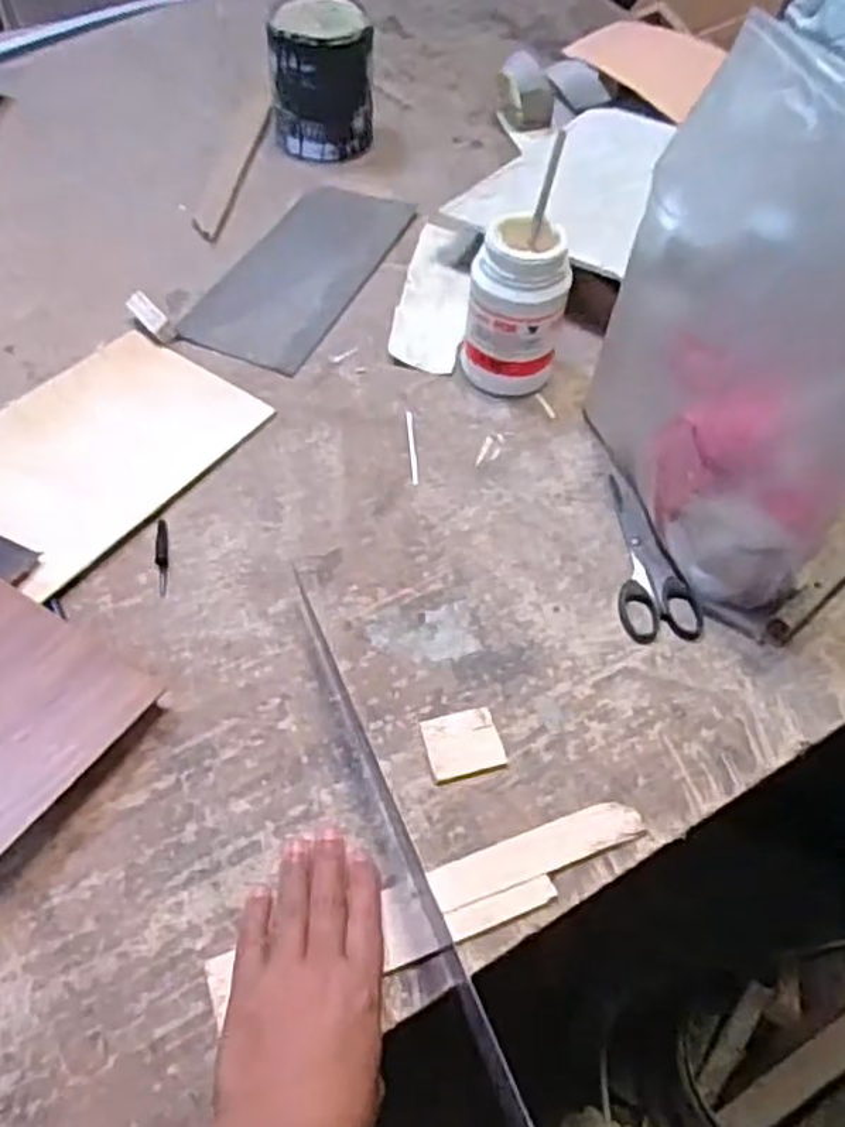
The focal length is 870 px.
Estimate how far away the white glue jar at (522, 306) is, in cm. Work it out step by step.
Edges: (532, 216), (490, 394)
True size across the line of sight ≈ 15.2 cm
Size in the image = √((532 - 490)² + (394 - 216)²) = 183 px
Depth = focal length × true size / size in the image = 870 × 15.2 / 183 = 72.3 cm
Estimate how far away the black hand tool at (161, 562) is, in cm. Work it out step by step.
Edges: (160, 518), (162, 596)
True size across the line of sight ≈ 5.6 cm
Size in the image = √((162 - 160)² + (596 - 518)²) = 78 px
Depth = focal length × true size / size in the image = 870 × 5.6 / 78 = 62.5 cm
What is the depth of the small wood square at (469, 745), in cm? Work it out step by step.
Edges: (426, 755), (500, 735)
True size across the line of sight ≈ 4.8 cm
Size in the image = √((500 - 426)² + (755 - 735)²) = 77 px
Depth = focal length × true size / size in the image = 870 × 4.8 / 77 = 54.2 cm
